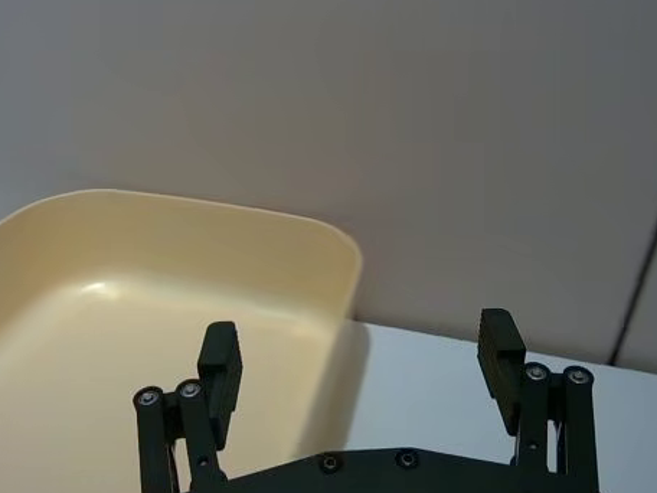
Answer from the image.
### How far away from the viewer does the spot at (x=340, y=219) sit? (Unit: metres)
Its depth is about 0.400 metres.

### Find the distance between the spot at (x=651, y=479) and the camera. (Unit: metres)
Around 0.328 metres.

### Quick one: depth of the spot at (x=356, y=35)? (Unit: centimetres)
The spot at (x=356, y=35) sits about 32.9 centimetres away.

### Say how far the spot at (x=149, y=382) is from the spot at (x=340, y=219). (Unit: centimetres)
Roughly 16.7 centimetres.

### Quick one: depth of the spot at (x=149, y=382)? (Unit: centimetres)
Close to 38.0 centimetres.

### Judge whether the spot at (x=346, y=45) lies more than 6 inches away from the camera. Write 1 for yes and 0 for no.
1

